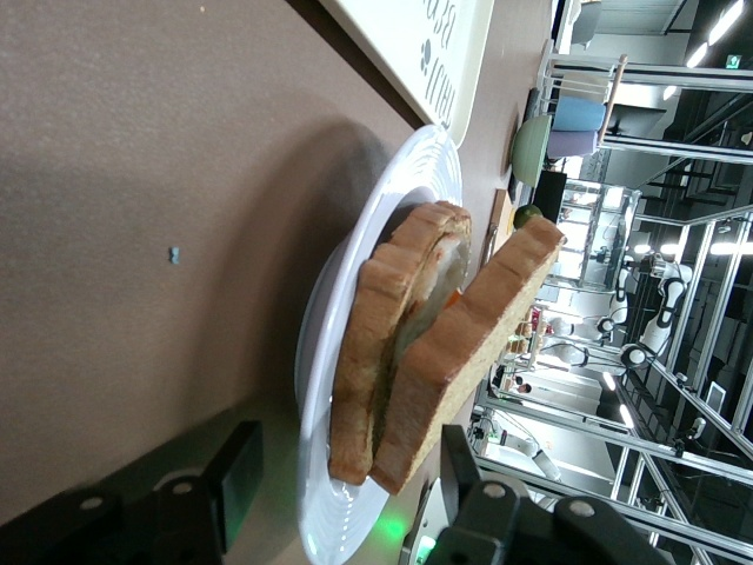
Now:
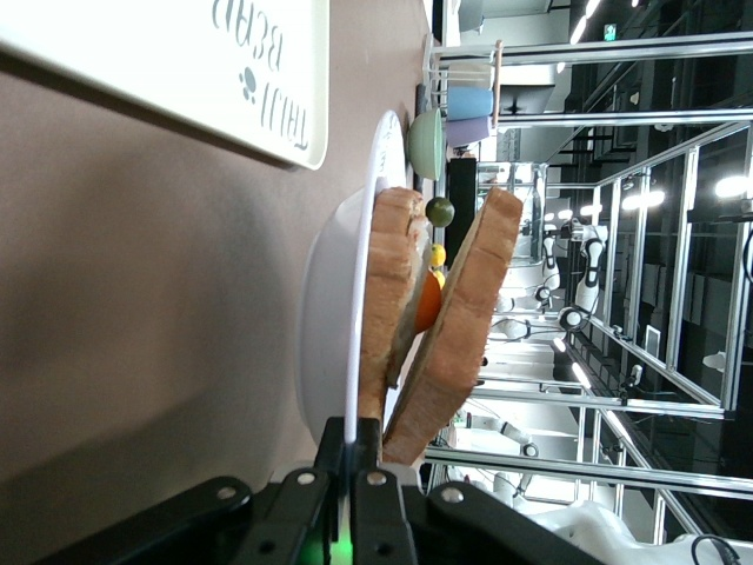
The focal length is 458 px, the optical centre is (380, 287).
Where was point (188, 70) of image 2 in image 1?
[394, 32]
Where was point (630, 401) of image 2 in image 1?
[684, 454]
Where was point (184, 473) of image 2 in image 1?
hidden
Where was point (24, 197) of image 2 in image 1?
[281, 116]
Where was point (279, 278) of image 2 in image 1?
hidden
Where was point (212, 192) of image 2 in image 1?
[383, 149]
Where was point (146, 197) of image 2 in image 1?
[345, 140]
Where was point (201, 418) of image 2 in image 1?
hidden
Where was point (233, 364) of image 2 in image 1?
hidden
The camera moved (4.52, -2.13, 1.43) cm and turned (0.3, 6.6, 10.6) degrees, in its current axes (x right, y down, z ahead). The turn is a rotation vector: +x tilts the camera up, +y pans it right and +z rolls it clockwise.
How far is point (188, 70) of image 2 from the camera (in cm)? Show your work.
In image 1: (394, 32)
Lens distortion: small
Without the rotation = (394, 32) rotated by (-0.3, -6.6, -10.6) degrees = (294, 40)
Shift in x = 294 - 188 = 106 px
Pixels from centre = 294 - 380 = -86 px
Depth = (focal length * move right - pixels from centre * move ahead) / shift = (458 * 4.52 - (-86) * 1.43) / 106 = (2070.16 - (-122.98)) / 106 = 2193.14 / 106 = 20.7 cm
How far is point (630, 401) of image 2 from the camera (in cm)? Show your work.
In image 1: (684, 454)
Lens distortion: small
Without the rotation = (684, 454) rotated by (-0.3, -6.6, -10.6) degrees = (637, 395)
Shift in x = 637 - 630 = 7 px, too small to triangulate
Depth: about 186.0 cm
